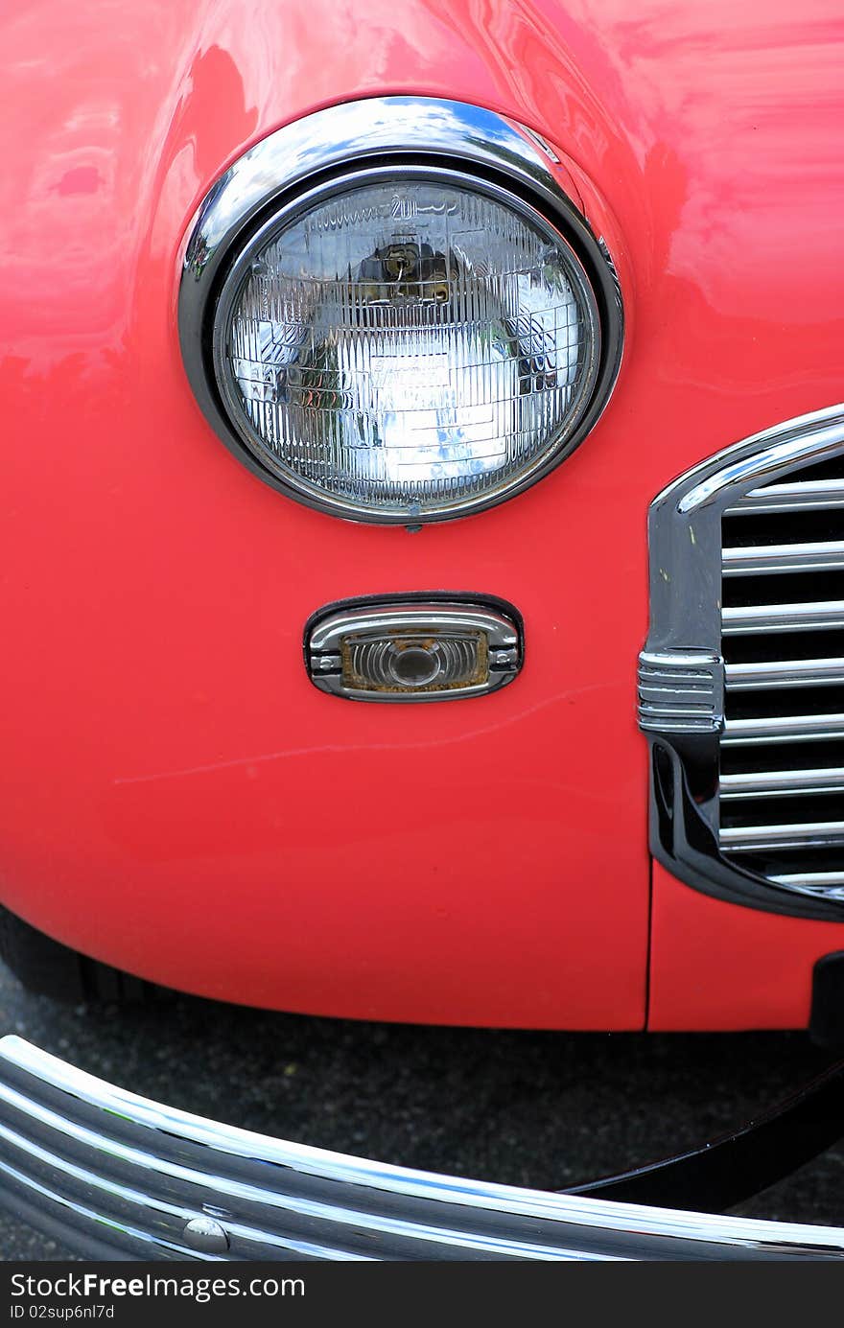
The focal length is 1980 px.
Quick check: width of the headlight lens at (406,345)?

roughly 178 mm

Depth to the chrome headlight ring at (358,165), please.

The camera is 884 mm from the chrome headlight ring at (358,165).

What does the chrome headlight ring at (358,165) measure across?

Something like 190 mm.

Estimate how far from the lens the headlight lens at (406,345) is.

The depth is 912 mm.

